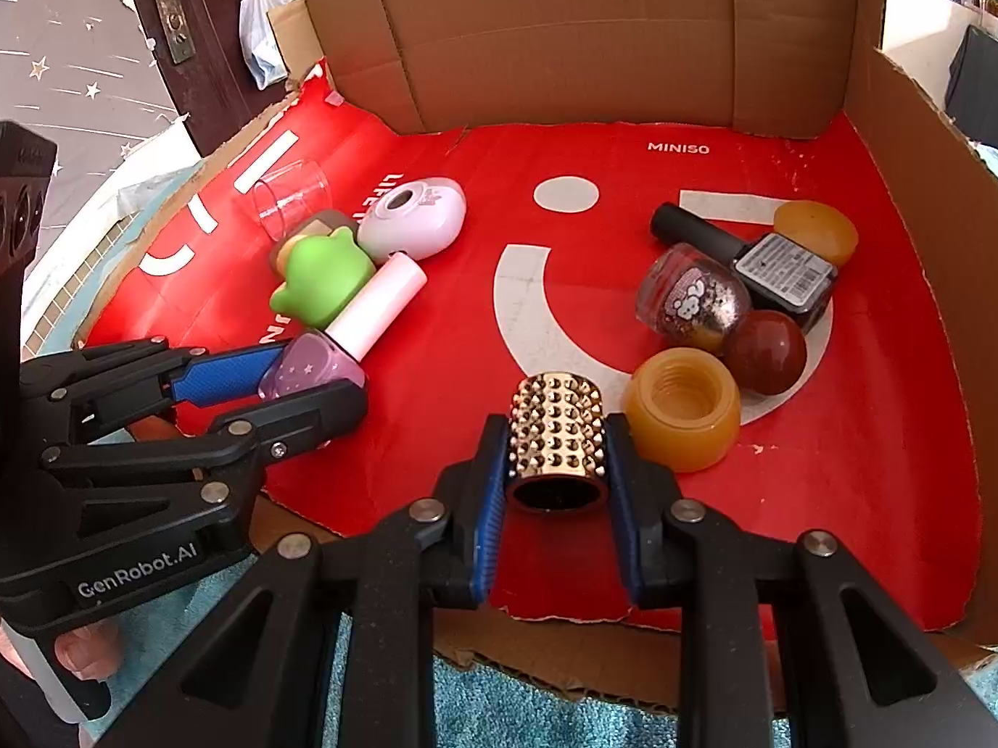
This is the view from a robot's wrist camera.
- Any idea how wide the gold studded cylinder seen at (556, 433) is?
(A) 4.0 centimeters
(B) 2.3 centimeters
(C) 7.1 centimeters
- B
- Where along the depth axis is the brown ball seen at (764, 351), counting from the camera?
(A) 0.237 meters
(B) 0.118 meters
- B
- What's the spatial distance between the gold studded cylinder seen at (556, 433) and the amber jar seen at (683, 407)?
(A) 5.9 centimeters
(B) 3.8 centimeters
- B
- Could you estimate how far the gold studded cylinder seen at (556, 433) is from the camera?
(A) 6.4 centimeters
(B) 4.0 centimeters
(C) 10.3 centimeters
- C
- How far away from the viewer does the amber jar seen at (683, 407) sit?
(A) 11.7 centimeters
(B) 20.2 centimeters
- A
